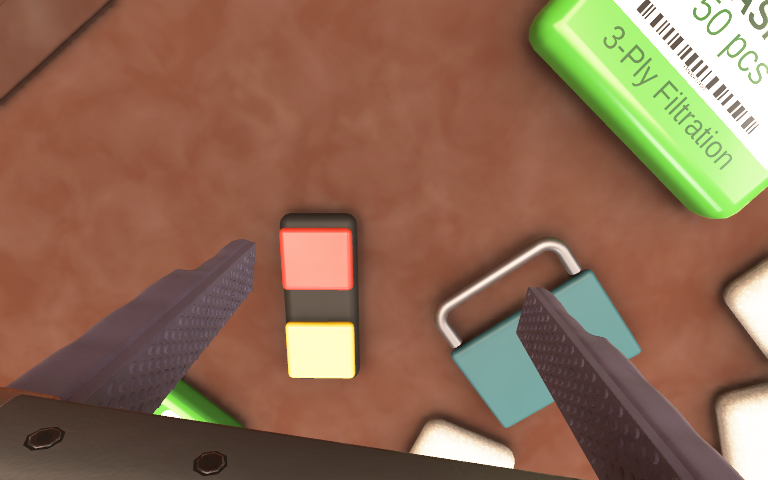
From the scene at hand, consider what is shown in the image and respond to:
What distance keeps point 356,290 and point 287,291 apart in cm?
5.0

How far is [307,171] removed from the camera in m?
0.319

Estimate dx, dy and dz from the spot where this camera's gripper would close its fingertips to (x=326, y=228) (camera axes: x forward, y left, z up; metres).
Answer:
(0.099, 0.041, 0.030)

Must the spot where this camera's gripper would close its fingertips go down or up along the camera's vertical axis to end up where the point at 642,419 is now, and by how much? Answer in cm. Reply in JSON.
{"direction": "down", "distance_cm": 2.4}

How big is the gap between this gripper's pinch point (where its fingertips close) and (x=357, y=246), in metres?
0.119

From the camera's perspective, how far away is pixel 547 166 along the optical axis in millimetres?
315

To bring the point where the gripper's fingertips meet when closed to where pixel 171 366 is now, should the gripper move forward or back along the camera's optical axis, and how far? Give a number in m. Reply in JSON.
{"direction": "back", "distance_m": 0.078}

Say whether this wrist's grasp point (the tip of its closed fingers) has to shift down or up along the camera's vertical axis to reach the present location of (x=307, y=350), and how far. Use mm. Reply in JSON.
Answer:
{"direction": "down", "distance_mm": 58}

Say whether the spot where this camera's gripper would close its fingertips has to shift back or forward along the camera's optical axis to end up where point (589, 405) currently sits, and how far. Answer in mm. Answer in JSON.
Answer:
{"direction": "back", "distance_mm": 71}

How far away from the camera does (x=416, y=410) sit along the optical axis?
368 millimetres

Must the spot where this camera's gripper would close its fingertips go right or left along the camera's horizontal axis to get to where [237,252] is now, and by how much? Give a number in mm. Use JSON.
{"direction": "left", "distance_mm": 63}

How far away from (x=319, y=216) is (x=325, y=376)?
119 millimetres

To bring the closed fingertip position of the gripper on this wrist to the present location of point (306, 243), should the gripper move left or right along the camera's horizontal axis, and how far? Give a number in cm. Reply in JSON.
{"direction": "left", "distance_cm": 5.5}

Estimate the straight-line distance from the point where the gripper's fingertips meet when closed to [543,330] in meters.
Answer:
0.069

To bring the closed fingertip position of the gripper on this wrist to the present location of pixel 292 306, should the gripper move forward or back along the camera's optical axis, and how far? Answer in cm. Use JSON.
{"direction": "forward", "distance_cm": 12.0}

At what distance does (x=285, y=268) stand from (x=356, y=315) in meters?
0.063

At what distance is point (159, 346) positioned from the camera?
0.118m

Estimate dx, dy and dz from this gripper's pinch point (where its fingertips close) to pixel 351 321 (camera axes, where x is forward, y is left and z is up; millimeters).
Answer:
(123, 26, -37)

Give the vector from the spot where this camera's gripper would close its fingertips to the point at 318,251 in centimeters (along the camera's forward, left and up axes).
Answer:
(10.0, 4.7, 1.4)

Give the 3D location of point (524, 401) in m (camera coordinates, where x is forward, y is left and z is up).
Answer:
(0.345, -0.108, -0.124)
